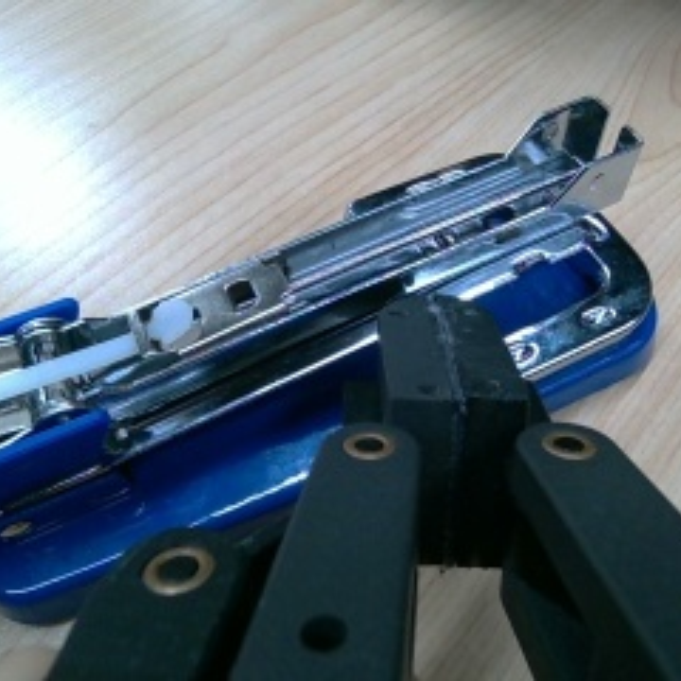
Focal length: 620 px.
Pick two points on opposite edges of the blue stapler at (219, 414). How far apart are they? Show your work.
Real size ≈ 3.9 cm
Opposite edges: (173, 290), (258, 516)
Apparent size = √((258 - 173)² + (516 - 290)²) = 241 px
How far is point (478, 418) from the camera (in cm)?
6.6
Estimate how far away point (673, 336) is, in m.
0.127
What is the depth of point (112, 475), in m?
0.098
